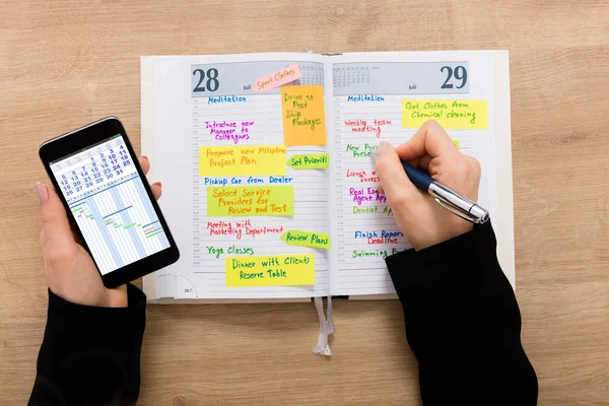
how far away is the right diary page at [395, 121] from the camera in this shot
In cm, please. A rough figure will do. 66 centimetres.
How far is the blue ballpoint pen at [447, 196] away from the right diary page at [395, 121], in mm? 99 millimetres.
